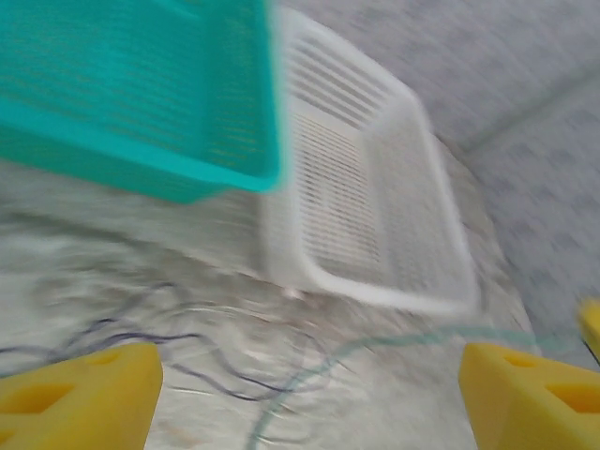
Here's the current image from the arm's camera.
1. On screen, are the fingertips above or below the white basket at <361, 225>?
Below.
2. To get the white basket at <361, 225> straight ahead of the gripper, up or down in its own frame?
Down.
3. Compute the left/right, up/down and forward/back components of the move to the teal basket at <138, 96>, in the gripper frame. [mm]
Left 171 mm, up 31 mm and forward 314 mm.
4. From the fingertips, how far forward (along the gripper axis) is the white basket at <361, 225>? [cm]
38.3 cm.
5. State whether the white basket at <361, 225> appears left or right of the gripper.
Right.
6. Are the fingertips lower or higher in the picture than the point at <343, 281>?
Lower.
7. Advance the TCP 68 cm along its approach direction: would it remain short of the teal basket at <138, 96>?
No.
